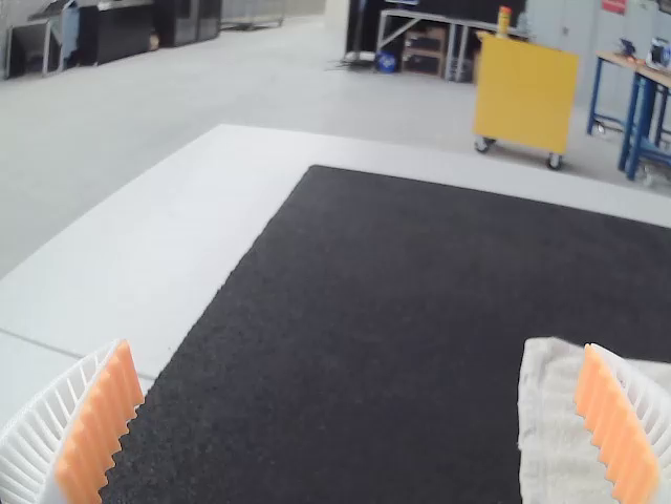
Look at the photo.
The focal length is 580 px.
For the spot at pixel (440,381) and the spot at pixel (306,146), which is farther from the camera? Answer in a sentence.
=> The more distant is the spot at pixel (306,146).
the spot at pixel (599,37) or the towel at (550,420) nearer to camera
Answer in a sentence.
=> It's the towel at (550,420).
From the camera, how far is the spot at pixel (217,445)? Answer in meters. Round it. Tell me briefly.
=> Somewhere near 0.35m.
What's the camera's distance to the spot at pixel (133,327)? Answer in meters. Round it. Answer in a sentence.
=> It's 0.46m away.
